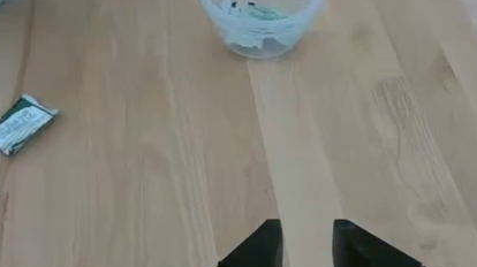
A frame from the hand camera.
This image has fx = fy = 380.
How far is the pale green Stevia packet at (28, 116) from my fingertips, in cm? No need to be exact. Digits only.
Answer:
27
